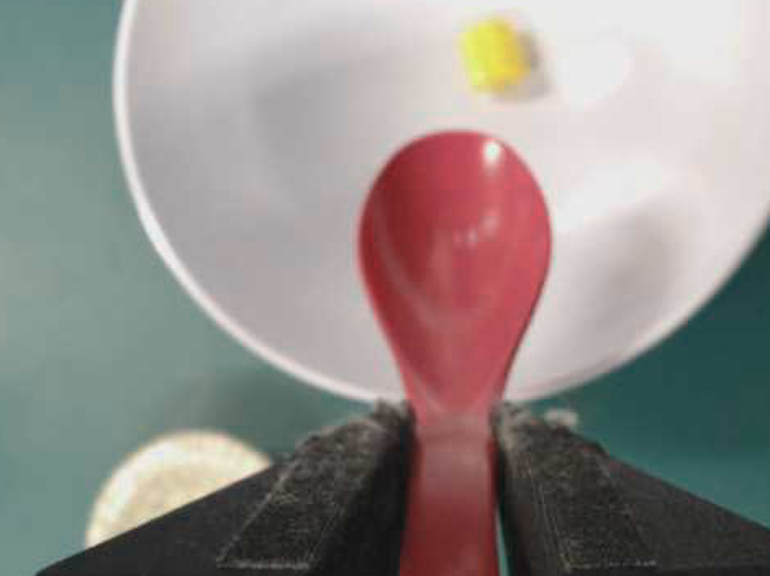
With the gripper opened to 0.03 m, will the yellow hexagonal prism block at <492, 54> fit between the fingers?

Yes

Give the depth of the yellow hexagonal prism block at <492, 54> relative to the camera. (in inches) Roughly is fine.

11 in

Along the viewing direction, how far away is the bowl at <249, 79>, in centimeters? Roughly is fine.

27 cm

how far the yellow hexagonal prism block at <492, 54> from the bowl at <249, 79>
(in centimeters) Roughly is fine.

6 cm

